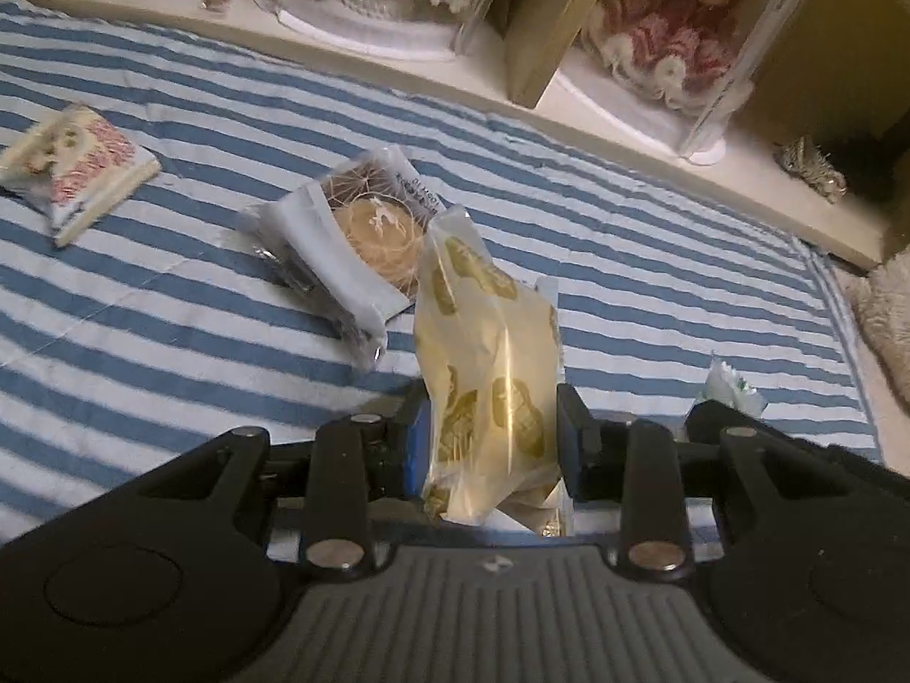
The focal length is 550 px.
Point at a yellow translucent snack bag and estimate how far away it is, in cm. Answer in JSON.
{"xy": [487, 364], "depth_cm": 12.9}
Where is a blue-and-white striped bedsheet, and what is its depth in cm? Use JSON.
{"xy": [131, 321], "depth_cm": 18.2}
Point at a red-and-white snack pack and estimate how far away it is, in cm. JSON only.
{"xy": [74, 165], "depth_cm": 17.8}
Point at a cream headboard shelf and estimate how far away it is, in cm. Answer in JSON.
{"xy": [424, 56], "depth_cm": 35.7}
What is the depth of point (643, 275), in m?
0.330
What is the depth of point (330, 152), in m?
0.277
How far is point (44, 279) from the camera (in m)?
0.168
